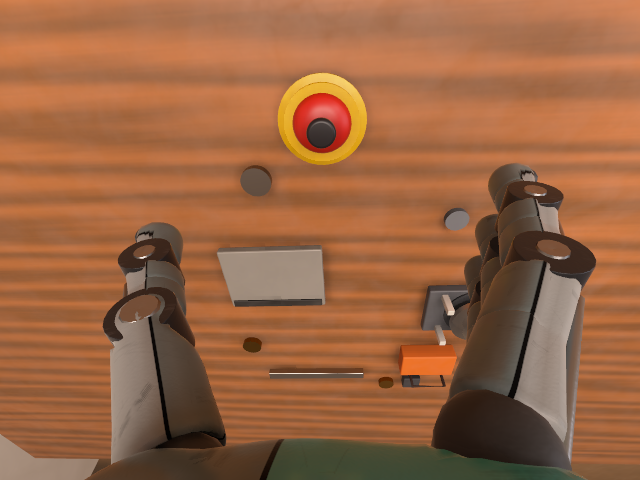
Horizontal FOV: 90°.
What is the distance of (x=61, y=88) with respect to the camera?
1.182 feet

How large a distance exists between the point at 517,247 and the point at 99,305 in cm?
68.6

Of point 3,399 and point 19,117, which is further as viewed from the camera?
point 3,399

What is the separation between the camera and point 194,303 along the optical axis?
22.31 inches

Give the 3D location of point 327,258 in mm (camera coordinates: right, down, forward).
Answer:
(12, 29, 497)

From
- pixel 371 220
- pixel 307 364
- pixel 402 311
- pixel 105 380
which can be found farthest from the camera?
pixel 105 380

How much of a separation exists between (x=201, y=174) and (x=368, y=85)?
23.6cm

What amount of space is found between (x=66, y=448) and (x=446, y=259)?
124.1cm

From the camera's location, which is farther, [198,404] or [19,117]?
[19,117]

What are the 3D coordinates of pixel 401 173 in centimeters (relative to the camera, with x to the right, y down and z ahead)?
(10.5, -8.6, 40.9)

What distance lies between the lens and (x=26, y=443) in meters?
0.956

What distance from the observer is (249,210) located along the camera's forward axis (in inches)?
17.67

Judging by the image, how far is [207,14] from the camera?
0.316 meters

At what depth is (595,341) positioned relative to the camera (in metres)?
0.597

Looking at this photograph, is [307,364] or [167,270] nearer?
[167,270]

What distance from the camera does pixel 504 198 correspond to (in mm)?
91

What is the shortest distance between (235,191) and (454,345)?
0.499 m

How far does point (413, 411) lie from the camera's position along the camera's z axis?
774mm

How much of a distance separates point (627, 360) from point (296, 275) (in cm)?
68.5

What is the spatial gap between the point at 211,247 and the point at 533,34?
472 millimetres

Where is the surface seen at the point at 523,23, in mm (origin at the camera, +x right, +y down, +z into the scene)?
(201, -213, 313)

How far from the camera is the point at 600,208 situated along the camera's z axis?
431 mm

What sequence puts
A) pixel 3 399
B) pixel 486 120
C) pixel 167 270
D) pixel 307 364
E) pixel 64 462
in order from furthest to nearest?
1. pixel 64 462
2. pixel 3 399
3. pixel 307 364
4. pixel 486 120
5. pixel 167 270
